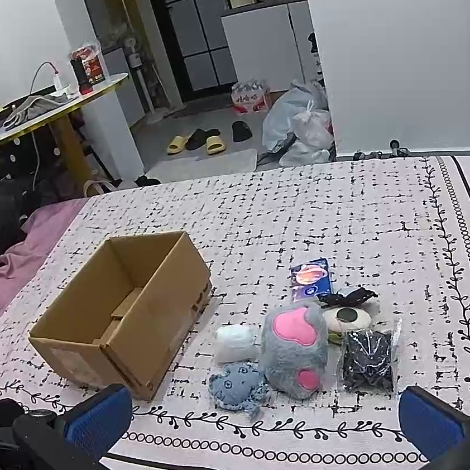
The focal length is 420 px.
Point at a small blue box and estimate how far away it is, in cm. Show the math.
Location: (308, 281)
Edges: (290, 283), (329, 275)
Apparent size = sqrt((329 - 290)**2 + (283 - 275)**2) = 40 px
Real size ~ 5.4 cm
Distance = focal length * real size / apparent size = 420 * 5.4 / 40 = 56.7 cm
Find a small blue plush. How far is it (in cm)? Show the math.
Location: (238, 389)
Edges: (208, 378), (267, 393)
Apparent size = sqrt((267 - 208)**2 + (393 - 378)**2) = 61 px
Real size ~ 6.8 cm
Distance = focal length * real size / apparent size = 420 * 6.8 / 61 = 46.8 cm
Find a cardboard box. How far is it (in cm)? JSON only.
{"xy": [129, 278], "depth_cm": 63.9}
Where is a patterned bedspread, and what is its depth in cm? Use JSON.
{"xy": [414, 230], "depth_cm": 61.9}
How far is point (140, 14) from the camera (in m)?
2.970
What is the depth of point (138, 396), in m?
0.460
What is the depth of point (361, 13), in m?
1.352
